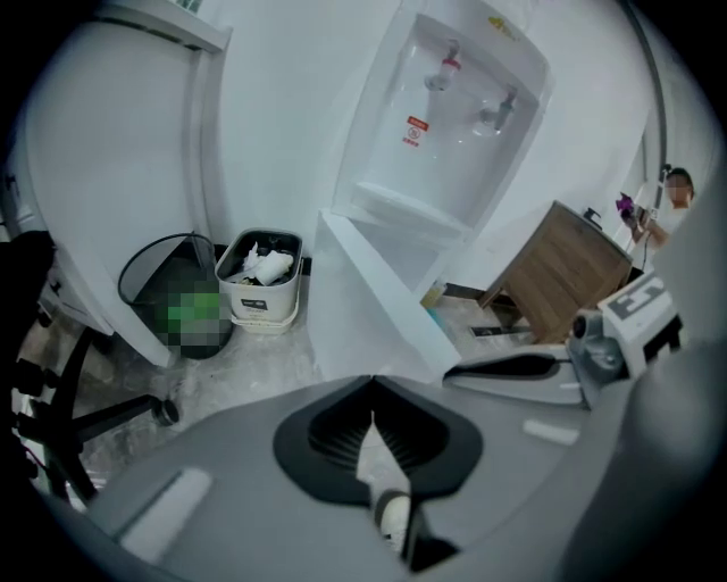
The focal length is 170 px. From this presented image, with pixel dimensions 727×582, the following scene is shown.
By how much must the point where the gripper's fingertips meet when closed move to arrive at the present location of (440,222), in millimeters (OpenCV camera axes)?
(115, -169, 151)

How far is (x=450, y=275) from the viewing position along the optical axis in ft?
2.660

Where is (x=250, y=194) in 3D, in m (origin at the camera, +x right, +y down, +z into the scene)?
(-0.349, -0.293, 0.421)

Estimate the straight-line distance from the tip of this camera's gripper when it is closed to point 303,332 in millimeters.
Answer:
452

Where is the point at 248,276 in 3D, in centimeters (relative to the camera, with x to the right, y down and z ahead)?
(-29.1, -3.7, 37.5)

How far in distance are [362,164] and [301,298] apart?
0.484 meters

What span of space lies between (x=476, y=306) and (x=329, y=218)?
3.340 feet

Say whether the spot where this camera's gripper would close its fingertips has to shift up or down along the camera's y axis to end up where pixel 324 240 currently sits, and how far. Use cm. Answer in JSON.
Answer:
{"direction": "up", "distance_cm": 13.4}

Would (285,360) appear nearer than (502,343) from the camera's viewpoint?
Yes

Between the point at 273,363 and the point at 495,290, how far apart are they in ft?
3.681

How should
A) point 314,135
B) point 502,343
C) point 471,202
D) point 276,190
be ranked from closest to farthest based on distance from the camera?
point 471,202, point 314,135, point 276,190, point 502,343

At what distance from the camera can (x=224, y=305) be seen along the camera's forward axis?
36.5 centimetres

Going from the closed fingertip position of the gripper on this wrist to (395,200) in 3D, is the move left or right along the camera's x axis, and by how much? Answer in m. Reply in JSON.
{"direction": "right", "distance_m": 0.037}

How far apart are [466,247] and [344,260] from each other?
276 mm

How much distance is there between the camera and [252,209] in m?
0.455

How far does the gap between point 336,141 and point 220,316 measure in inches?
21.96

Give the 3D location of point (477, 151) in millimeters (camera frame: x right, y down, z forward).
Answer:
(194, -243, 217)

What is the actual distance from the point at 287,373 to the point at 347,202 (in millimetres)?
432

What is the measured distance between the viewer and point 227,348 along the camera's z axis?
0.397m

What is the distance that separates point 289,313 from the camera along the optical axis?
0.424 meters

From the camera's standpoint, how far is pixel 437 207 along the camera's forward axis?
0.292 m

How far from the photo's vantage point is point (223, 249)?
52.7 centimetres

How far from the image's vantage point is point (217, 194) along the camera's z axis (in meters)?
0.391

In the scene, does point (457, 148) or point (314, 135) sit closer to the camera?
point (457, 148)

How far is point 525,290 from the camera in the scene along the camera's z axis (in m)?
0.693

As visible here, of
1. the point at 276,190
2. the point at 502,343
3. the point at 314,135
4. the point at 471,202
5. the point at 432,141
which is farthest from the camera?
the point at 502,343

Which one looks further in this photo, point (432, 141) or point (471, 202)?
point (471, 202)
